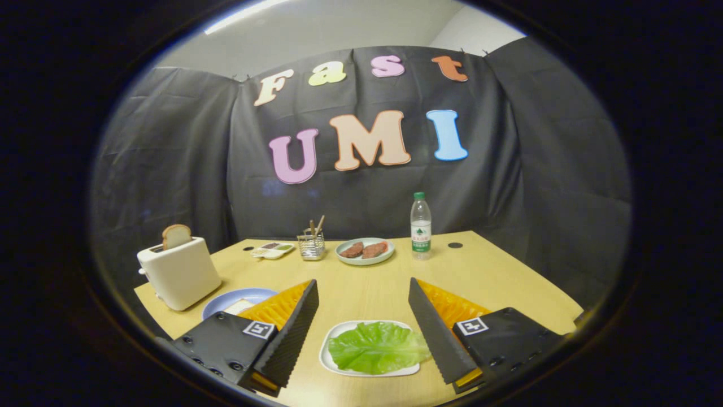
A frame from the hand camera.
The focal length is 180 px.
Compute the depth of the table at <496, 271> in camera coordinates. In meters, please. Reply in plain English.
The table at <496, 271> sits 0.393 m from the camera.
Which of point <409, 156> or point <330, 297> is the shorter distance from the camera? Reply in plain English.
Comparing point <409, 156> and point <330, 297>, the smaller distance from the camera belongs to point <330, 297>.
Which is nearer to us in this shot, point <455, 207> or point <412, 239>? Reply in plain English.
Of point <412, 239> and point <455, 207>, the one nearer the lens is point <412, 239>.
Could you estimate how far point <319, 225> is from the camera, in meters? Reply in plain English.
The depth of point <319, 225> is 0.720 m.
Report the point-to-point distance between point <301, 156> and the table at <496, 271>. In meters, please. Reply in plain English.
The Euclidean distance from point <301, 156> to the table at <496, 271> measures 1.054 m.
Tell me how far into the scene point <399, 225> sits, measured from the camera. In meters, please. Reply in plain English.
Measured from the camera, point <399, 225> is 0.925 m away.
what is distance of point <301, 156> to the camera
In meters, please. Reply in plain English.
The camera sees point <301, 156> at a depth of 0.945 m.
